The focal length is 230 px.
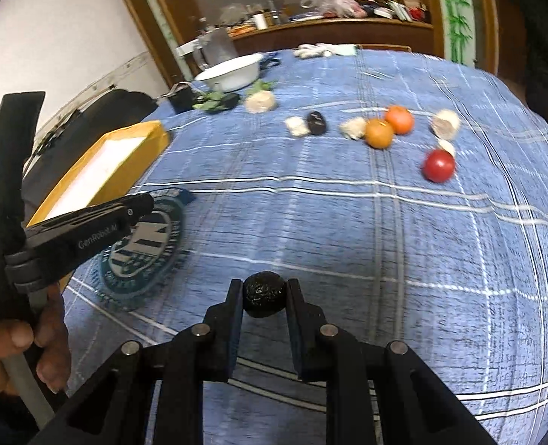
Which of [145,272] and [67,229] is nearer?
[67,229]

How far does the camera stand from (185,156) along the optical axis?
0.977 feet

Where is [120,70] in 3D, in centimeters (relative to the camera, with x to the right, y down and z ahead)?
(-98.2, -100.5, 101.6)

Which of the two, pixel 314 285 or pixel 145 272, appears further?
pixel 145 272

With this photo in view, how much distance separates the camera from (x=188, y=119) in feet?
1.24

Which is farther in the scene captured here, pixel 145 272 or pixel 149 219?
pixel 149 219

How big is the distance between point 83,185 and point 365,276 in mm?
507

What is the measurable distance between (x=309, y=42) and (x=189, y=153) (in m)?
0.79

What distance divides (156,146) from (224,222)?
0.728ft

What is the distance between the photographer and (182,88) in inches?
15.12

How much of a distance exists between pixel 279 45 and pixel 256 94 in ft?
2.36

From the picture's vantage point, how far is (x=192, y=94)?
15.84 inches

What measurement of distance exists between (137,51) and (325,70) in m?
1.52

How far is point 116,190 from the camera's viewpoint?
26.7 centimetres

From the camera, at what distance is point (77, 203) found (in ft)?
1.04

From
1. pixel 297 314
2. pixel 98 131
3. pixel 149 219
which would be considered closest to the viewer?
pixel 297 314

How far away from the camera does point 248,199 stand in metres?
0.21

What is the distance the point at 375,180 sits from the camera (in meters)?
0.18

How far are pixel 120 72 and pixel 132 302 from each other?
1.61 metres

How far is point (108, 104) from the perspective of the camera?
887mm

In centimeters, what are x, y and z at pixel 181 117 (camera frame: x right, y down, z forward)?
(-18.0, -20.8, 39.7)

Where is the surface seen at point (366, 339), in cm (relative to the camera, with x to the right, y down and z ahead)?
(5.4, 6.7, 11.4)

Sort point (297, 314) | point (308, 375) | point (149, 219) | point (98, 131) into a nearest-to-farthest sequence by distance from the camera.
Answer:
point (308, 375)
point (297, 314)
point (149, 219)
point (98, 131)
